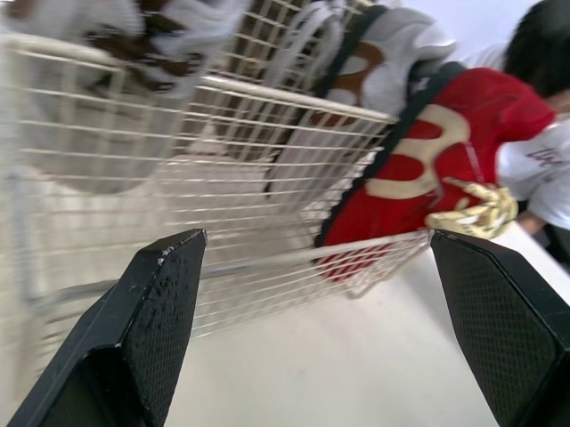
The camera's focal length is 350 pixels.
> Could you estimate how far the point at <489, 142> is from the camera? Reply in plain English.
I'd say 196 millimeters.
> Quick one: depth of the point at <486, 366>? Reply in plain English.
Somewhere near 73 millimeters.
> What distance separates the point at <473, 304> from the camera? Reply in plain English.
Depth: 78 millimeters.
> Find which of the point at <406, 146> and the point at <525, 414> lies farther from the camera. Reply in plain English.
The point at <406, 146> is the farther one.
